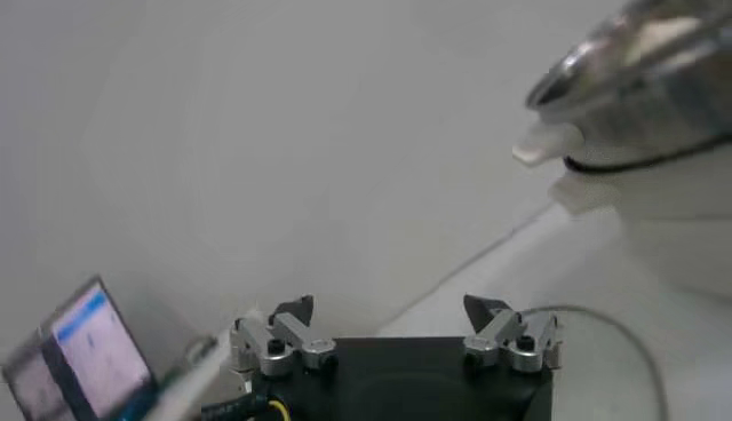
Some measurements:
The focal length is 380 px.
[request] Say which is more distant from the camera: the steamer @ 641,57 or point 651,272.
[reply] point 651,272
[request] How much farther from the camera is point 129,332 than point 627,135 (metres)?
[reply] approx. 0.465m
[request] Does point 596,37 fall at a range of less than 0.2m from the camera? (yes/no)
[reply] no
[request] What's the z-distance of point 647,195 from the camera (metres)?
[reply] approx. 0.285m
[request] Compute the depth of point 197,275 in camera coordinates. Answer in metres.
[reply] approx. 0.795m
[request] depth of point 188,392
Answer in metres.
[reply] approx. 0.473m
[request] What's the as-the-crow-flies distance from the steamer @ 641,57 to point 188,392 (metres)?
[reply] approx. 0.566m
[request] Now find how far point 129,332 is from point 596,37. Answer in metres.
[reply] approx. 0.898m
